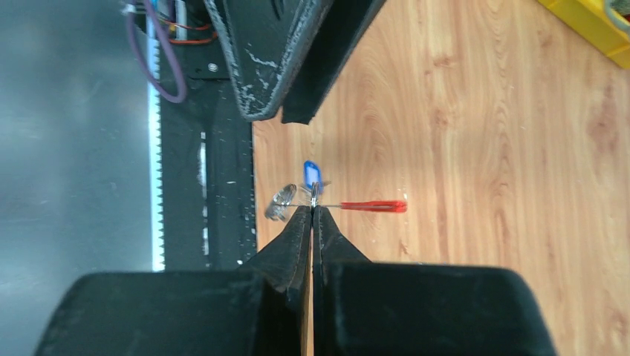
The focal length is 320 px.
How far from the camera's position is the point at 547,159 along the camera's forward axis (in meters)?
0.489

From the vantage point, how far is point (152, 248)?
404 millimetres

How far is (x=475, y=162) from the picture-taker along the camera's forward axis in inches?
18.61

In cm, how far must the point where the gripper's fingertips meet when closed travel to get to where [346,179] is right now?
30.2

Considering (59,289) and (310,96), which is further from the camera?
(59,289)

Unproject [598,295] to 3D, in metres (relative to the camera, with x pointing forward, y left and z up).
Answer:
(0.490, -0.445, -0.185)

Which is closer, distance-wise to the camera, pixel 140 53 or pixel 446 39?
pixel 140 53

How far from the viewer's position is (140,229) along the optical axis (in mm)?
403

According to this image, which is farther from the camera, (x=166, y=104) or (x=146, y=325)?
(x=166, y=104)

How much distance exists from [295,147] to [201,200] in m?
0.142

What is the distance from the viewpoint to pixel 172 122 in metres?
0.412

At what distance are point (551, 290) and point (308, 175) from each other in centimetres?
41.1

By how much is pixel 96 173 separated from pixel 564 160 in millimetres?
674

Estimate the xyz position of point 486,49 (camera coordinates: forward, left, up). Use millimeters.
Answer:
(483, -267, 194)

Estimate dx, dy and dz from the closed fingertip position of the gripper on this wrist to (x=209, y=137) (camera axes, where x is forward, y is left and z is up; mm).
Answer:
(269, 129, 69)

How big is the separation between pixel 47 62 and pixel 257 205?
1.050 feet

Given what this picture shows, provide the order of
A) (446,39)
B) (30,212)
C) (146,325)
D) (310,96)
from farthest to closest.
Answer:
1. (446,39)
2. (30,212)
3. (310,96)
4. (146,325)

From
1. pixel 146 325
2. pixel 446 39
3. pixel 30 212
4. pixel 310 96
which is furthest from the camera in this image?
pixel 446 39

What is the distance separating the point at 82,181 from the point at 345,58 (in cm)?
40.4

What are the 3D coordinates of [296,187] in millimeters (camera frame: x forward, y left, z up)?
(433, 20, -15)

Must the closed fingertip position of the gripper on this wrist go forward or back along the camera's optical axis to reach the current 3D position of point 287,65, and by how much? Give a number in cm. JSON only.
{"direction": "back", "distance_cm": 4.7}

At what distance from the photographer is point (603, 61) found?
0.510 metres

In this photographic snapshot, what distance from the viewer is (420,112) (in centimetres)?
46.5

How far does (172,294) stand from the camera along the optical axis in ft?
0.108

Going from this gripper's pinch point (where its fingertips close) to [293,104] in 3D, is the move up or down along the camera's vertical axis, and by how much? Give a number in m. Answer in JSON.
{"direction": "up", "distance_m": 0.051}

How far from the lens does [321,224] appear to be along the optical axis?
117 mm

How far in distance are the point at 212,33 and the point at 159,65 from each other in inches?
3.20
